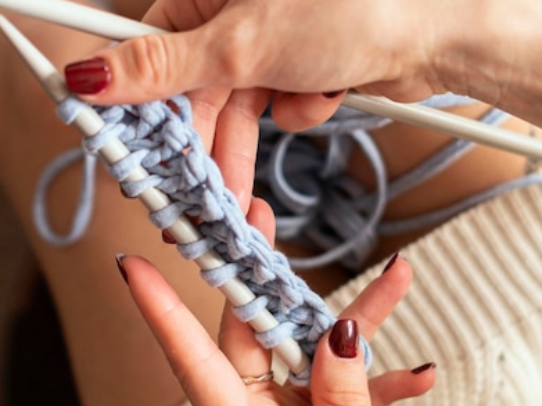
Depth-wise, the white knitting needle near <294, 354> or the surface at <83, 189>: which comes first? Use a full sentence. Out of the white knitting needle near <294, 354> and the surface at <83, 189>, closest to the camera is the white knitting needle near <294, 354>.
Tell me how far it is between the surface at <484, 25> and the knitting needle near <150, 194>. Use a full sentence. Measured point to point, the surface at <484, 25> and the knitting needle near <150, 194> are 120 millimetres apart.
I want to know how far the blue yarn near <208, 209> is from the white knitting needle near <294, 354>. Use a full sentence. Between the blue yarn near <208, 209> and the white knitting needle near <294, 354>, the distance is 60 millimetres.
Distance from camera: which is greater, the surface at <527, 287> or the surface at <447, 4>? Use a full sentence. Between the surface at <527, 287> and the surface at <447, 4>, the object deeper in the scene is the surface at <527, 287>.
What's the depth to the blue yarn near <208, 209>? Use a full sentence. The blue yarn near <208, 209> lies at roughly 411 millimetres from the camera.
